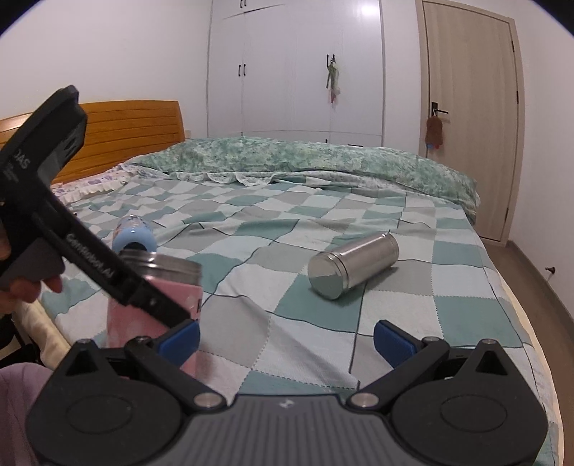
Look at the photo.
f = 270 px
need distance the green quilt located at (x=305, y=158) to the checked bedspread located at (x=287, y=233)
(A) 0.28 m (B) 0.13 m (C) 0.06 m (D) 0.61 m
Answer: D
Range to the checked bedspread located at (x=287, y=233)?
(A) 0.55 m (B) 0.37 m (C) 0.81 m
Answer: A
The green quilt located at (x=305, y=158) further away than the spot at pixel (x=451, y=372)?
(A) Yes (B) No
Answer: A
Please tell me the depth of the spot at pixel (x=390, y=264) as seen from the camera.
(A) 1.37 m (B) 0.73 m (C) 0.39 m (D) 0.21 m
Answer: C
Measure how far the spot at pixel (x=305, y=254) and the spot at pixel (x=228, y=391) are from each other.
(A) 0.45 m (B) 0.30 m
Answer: B
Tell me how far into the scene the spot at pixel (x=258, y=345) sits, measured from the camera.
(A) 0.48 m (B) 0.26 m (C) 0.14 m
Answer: B
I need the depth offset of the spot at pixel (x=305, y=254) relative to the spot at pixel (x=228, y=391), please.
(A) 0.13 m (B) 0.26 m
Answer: B
